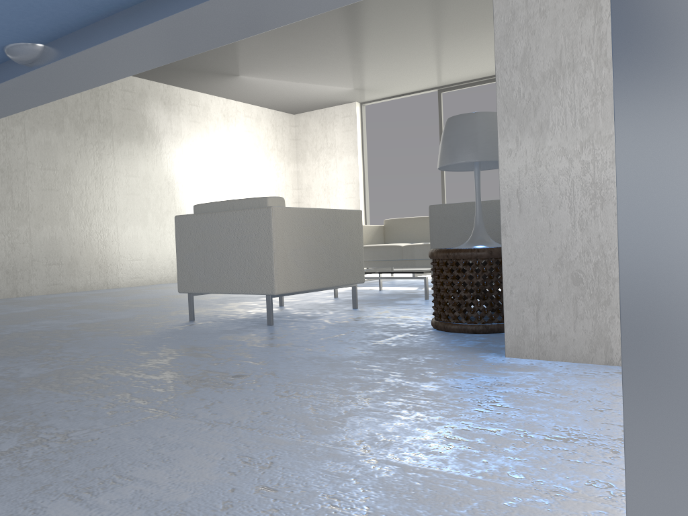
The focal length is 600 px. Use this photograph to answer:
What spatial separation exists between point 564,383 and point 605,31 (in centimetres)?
102

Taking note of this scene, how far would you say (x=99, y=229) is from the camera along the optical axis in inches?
264

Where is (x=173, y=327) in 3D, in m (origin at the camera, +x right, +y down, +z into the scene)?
(-0.88, 0.36, 3.07)

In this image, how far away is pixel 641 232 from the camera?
53cm

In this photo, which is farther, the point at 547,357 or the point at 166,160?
the point at 166,160

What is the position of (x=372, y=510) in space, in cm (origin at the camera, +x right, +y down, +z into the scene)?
(4, 37, 87)

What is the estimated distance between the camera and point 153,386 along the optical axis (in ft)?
5.67

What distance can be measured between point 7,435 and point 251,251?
5.84ft

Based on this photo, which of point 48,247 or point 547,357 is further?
point 48,247

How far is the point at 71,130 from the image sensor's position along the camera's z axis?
6457mm

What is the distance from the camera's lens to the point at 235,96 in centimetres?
822

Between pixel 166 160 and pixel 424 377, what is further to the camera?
pixel 166 160

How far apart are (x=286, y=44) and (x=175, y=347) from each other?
4575mm

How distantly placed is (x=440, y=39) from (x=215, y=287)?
427 cm

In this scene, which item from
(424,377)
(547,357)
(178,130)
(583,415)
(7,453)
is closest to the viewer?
(7,453)

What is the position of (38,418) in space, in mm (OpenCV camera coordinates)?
(-734, 387, 1433)

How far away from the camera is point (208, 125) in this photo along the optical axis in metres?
8.04

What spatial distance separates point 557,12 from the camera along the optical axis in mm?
1805

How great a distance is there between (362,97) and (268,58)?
7.32ft

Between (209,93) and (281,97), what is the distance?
99 centimetres

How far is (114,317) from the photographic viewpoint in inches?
145

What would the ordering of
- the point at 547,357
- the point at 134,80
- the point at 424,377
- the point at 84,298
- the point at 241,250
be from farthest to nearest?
the point at 134,80, the point at 84,298, the point at 241,250, the point at 547,357, the point at 424,377

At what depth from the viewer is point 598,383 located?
1557mm
